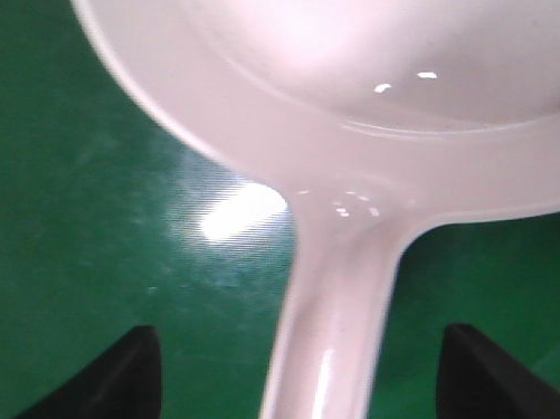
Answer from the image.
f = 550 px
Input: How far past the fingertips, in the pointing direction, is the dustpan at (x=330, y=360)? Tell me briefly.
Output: Still 30 mm.
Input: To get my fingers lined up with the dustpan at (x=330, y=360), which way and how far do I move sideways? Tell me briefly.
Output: For the dustpan at (x=330, y=360): 8 mm right.
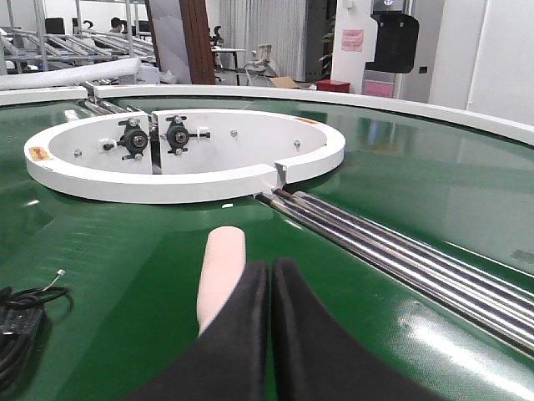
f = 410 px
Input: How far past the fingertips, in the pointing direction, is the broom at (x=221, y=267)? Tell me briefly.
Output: Still 209 mm.
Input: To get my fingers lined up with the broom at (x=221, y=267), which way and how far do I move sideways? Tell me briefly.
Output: For the broom at (x=221, y=267): 38 mm left.
